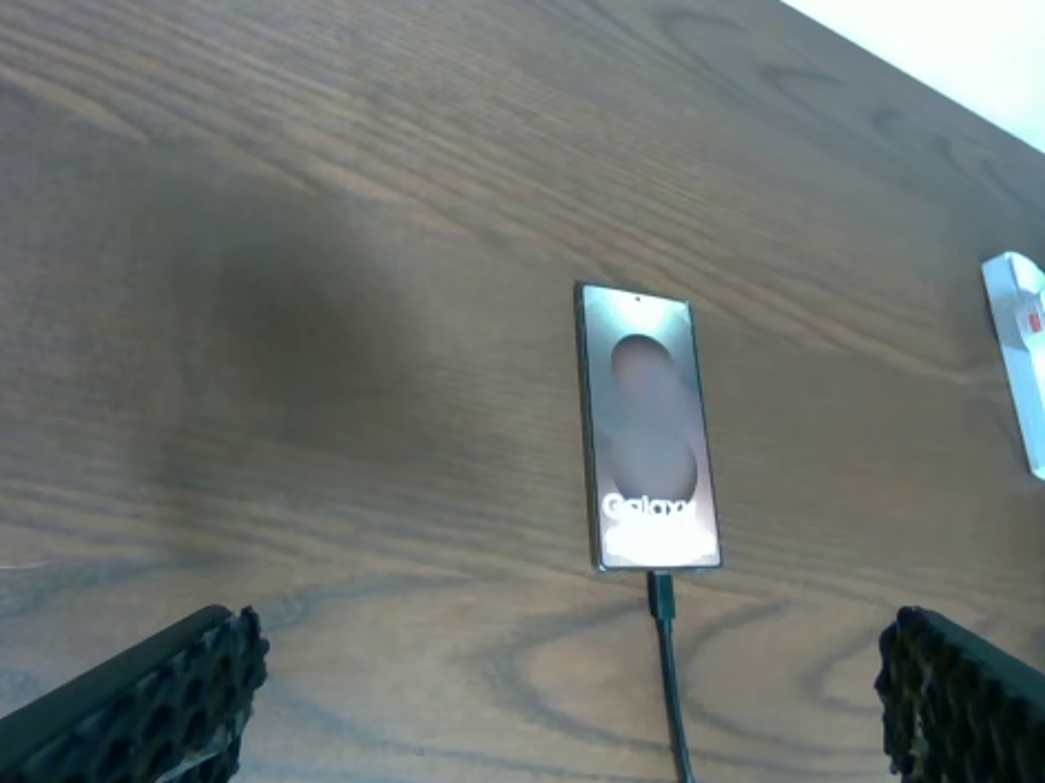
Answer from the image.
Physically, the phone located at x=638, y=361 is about 15.9 cm in length.
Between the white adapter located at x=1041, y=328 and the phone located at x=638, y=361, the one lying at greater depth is the white adapter.
